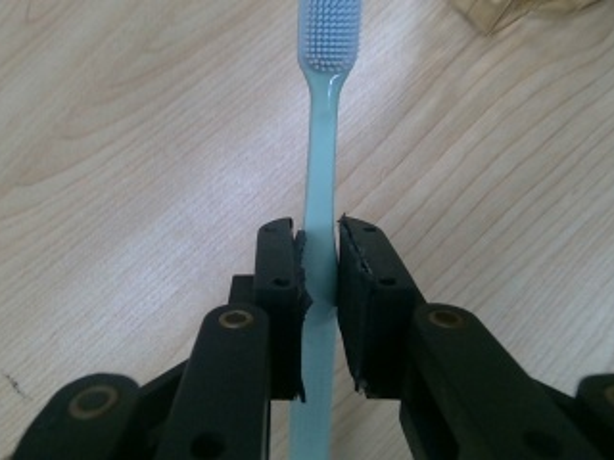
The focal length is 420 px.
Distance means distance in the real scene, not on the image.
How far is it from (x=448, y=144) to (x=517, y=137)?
0.028 metres

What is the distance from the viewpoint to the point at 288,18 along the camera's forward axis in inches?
6.98

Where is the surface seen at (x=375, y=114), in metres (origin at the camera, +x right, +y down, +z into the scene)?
(0.028, -0.049, 0.177)

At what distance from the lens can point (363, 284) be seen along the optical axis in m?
0.081

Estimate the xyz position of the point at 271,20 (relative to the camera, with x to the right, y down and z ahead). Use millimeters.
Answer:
(-15, -90, 177)

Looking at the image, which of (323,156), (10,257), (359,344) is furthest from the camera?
(10,257)

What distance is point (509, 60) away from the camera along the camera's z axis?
17.7 centimetres

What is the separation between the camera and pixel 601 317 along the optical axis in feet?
0.576

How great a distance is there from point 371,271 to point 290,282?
16 millimetres

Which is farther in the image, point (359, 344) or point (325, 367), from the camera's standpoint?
point (325, 367)

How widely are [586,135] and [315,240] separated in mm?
137

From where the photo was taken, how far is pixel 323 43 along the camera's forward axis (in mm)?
94

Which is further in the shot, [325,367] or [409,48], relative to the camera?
[409,48]

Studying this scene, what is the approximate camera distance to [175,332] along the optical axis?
0.175m

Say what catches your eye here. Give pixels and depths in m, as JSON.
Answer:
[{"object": "pale blue toothbrush", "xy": [321, 181], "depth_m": 0.105}]

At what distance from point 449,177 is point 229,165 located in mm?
92

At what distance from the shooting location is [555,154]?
0.580 feet

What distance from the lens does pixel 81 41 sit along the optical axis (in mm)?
176
